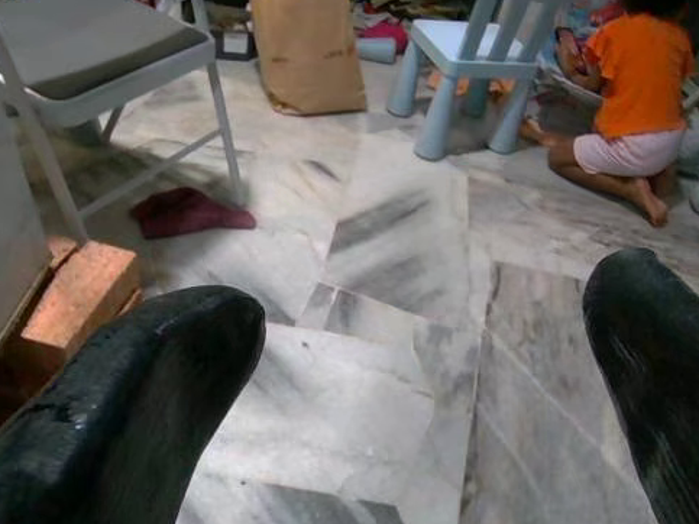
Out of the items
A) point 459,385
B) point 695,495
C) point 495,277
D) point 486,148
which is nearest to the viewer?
point 695,495

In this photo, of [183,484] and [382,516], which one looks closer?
[183,484]

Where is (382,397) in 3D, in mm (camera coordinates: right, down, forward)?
(57, 232, 1004)

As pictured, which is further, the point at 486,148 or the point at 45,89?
the point at 486,148

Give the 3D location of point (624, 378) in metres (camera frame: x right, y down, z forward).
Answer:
(0.041, 0.017, 0.086)

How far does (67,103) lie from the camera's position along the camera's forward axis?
86.8 cm

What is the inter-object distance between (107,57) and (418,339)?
71.9 centimetres

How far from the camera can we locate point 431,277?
123.7cm

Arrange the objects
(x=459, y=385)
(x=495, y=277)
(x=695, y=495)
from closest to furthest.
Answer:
(x=695, y=495)
(x=459, y=385)
(x=495, y=277)

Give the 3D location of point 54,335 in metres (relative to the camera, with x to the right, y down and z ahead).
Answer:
(-0.389, 0.097, 0.781)

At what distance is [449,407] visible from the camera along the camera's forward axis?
1.007 metres

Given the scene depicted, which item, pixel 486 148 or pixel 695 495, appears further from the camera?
pixel 486 148

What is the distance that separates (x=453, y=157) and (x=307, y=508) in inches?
41.20

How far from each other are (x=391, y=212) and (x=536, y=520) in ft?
2.425

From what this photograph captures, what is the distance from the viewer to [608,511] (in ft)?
2.984

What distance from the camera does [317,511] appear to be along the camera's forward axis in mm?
851

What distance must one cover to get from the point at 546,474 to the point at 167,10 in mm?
1071

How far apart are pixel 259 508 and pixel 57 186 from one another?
0.564 meters

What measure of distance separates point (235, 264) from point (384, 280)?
0.303m

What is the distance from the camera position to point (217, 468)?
2.880 ft

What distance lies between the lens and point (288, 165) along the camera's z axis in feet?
4.811

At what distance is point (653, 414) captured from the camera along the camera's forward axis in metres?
0.078

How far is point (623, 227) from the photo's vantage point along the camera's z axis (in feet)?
4.845
